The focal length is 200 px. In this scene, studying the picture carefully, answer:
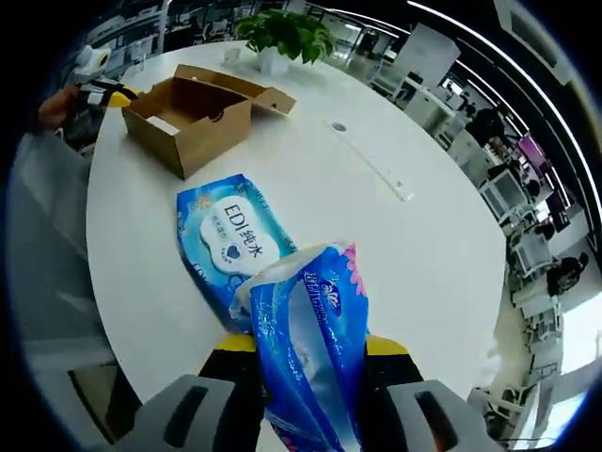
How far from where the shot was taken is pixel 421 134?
684 mm

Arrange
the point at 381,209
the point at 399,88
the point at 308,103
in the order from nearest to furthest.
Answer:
the point at 381,209 → the point at 308,103 → the point at 399,88

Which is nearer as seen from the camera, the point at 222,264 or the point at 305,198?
the point at 222,264

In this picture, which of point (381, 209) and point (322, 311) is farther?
point (381, 209)

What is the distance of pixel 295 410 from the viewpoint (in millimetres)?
61

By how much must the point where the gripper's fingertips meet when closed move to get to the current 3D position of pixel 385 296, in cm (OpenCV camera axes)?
(10.1, 2.6, 14.9)

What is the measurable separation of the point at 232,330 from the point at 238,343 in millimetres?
132

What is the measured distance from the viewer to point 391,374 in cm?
6.2

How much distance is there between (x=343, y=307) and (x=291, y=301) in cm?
2.4

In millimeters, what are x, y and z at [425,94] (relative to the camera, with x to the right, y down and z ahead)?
(1652, -2110, 1908)

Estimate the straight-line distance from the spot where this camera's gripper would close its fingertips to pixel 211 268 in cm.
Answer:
13.4

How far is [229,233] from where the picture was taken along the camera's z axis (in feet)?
0.69

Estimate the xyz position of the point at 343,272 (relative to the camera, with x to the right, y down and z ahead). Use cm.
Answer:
(1.6, 1.5, 9.4)

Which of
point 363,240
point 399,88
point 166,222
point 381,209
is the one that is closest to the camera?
point 166,222

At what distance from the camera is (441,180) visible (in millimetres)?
526

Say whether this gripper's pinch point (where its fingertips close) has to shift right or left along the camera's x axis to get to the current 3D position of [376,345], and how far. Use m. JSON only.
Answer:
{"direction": "right", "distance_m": 0.022}

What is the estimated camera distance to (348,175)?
37.1cm

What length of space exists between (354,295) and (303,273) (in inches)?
1.02

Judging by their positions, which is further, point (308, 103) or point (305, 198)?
point (308, 103)

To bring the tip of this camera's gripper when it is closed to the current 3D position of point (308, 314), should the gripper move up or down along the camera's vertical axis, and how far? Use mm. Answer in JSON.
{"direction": "up", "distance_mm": 24}

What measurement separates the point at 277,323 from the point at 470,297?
0.48 metres

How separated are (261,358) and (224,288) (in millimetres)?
128

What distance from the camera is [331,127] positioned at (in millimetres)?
444

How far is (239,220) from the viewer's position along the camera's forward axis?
223mm

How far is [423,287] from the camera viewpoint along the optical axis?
1.007ft

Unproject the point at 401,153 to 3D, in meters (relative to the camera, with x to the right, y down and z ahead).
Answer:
(0.266, -0.257, 0.499)

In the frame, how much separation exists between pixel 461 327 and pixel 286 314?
41.4cm
